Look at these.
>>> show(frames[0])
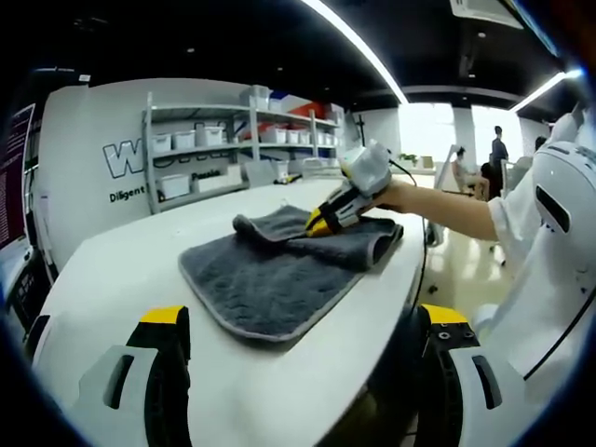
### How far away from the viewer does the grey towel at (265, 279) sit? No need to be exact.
0.25 meters

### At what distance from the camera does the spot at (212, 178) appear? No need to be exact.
2.40 meters

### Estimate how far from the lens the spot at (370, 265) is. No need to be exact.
0.25 meters

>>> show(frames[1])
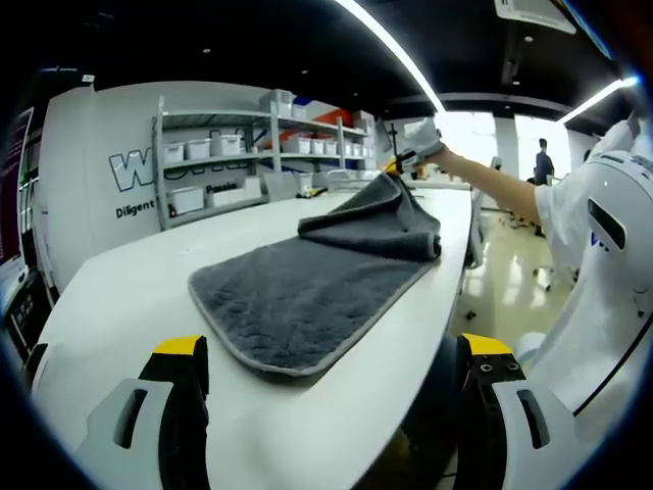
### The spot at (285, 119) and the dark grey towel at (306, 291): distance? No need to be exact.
3.11 meters

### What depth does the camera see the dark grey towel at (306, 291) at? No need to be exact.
0.27 meters

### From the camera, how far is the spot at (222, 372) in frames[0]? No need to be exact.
0.12 meters

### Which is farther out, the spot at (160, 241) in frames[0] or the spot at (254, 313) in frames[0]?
the spot at (160, 241) in frames[0]

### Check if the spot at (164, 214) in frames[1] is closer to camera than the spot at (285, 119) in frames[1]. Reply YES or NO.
YES

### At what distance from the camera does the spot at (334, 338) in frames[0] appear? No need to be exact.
0.16 meters

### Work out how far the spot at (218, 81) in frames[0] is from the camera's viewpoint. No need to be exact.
2.49 meters

